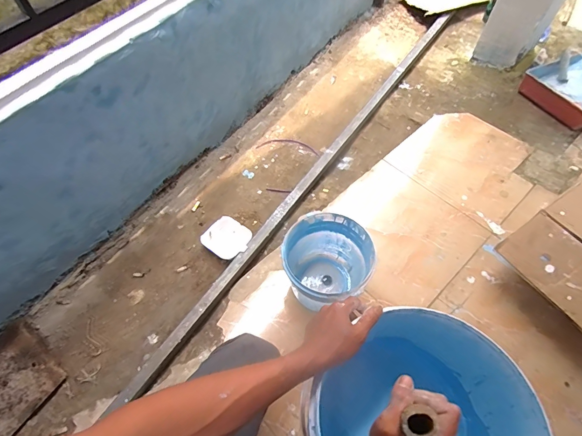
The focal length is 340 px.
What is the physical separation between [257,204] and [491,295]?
27.77 inches

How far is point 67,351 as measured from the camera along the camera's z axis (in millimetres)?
858

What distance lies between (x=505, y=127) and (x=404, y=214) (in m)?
0.58

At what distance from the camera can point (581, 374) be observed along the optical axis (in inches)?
32.73

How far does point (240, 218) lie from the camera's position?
1.07 metres

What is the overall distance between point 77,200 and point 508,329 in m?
1.15

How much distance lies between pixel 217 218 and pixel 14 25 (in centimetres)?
63.3

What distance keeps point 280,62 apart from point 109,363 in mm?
1137

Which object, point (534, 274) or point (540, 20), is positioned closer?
point (534, 274)

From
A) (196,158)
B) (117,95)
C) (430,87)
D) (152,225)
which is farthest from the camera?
(430,87)

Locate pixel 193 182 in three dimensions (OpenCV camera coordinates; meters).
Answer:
(-0.335, -0.122, 1.158)

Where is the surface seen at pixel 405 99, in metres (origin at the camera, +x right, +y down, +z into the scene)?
(0.440, -0.458, 1.353)

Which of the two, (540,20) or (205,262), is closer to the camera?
(205,262)

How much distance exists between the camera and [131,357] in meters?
0.85

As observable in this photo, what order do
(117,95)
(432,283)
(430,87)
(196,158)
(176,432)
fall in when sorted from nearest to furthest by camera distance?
(176,432) < (117,95) < (432,283) < (196,158) < (430,87)

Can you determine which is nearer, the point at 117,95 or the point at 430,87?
the point at 117,95

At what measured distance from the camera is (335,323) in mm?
501

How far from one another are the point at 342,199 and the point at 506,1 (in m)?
0.96

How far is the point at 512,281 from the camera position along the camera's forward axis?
0.96 meters

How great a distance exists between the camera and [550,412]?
2.651 ft

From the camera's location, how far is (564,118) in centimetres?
124.9

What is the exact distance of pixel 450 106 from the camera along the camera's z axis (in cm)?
133.7

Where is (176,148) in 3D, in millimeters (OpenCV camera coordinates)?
(-361, -219, 1059)
